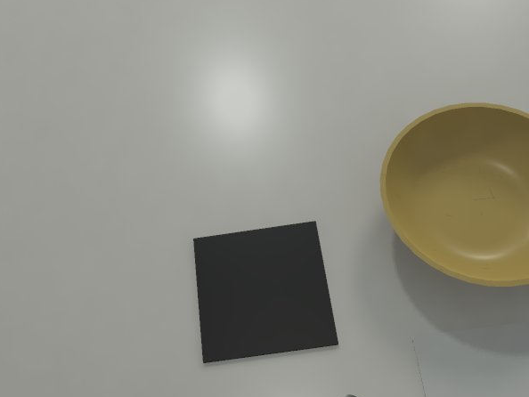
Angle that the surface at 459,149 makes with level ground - 39 deg
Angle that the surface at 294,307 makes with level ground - 0 deg
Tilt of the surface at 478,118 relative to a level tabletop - 58 deg
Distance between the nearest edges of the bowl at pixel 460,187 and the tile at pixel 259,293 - 43 mm
